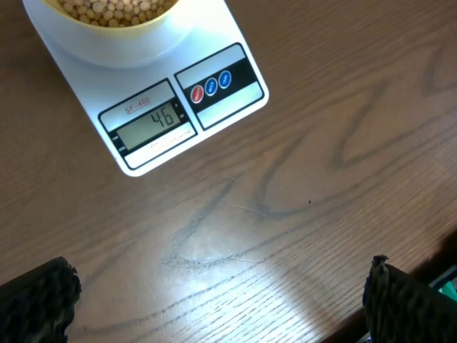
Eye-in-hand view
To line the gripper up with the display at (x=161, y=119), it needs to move 2 inches to the left.
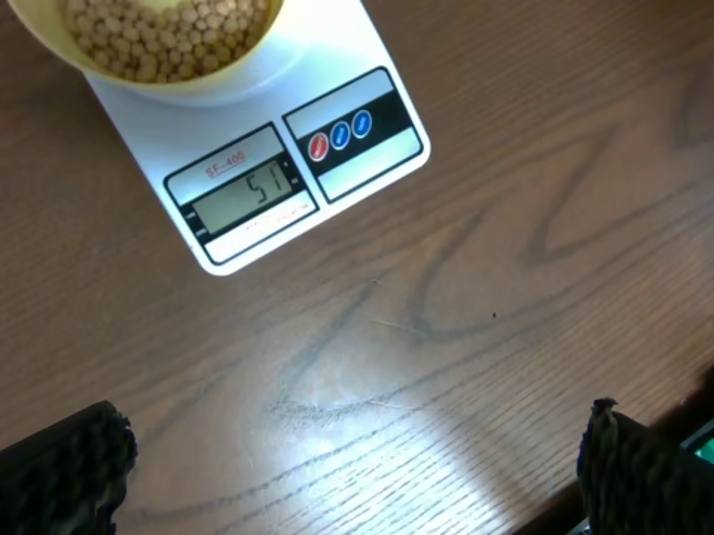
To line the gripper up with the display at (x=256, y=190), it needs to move 2 inches to the left.
